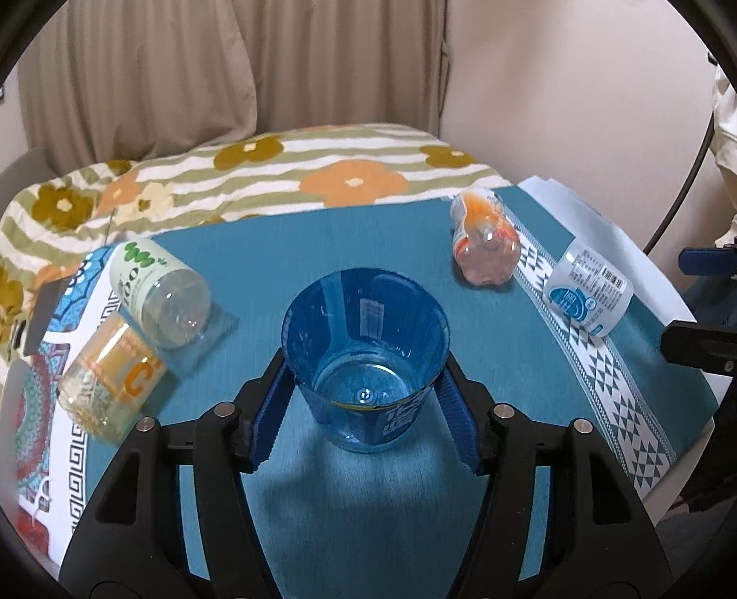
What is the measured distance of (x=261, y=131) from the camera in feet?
3.700

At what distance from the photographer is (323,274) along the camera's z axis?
25.0 centimetres

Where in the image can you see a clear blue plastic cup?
(366,355)

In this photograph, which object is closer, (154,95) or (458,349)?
(458,349)

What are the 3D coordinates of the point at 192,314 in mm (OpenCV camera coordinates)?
(-128, 12, 180)

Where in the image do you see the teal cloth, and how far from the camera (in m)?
(349, 243), 0.283 m

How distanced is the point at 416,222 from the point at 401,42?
4.015ft

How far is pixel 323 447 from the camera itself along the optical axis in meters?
0.153

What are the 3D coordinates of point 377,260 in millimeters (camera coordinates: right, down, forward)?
(9, -37, 265)

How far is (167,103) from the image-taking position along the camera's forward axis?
32.66 inches

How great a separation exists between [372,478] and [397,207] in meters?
0.288

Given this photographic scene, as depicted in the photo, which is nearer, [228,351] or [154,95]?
[228,351]

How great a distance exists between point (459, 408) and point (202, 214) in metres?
0.787

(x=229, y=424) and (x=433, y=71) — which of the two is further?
(x=433, y=71)

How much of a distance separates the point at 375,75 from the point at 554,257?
4.233 feet

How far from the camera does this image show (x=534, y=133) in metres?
0.710

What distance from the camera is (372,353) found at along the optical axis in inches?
5.87

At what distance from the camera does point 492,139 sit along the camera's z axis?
94.0 cm

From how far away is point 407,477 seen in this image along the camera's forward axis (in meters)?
0.143
